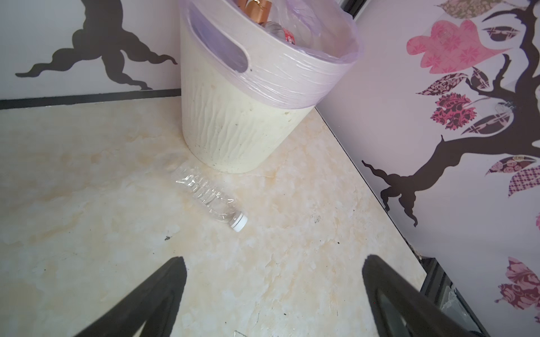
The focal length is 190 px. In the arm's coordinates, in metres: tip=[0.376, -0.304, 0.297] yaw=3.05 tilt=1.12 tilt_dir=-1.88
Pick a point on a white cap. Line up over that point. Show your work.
White cap: at (237, 226)
Spot straight below the gripper: (199, 292)
Offset right in the picture ≈ 0.045 m
Offset up in the picture ≈ 0.097 m
Picture right, in the arm's axes = (cos(yaw), sin(yaw)) = (cos(3.05), sin(3.05)) = (-0.996, 0.091)
Picture up, in the arm's axes = (-sin(yaw), cos(yaw)) = (-0.091, -0.996)
Move = offset right · picture right + offset up · picture up = 0.045 · (-0.996, 0.091) + 0.097 · (-0.091, -0.996) = (-0.054, -0.093) m
Goal = tip + move = (0.376, -0.304) + (-0.054, -0.093) = (0.322, -0.397) m
Distance to move = √((-0.054)² + (-0.093)²) = 0.108 m
Lined up before moving (within 0.02 m)? 0.108 ≥ 0.02, so no
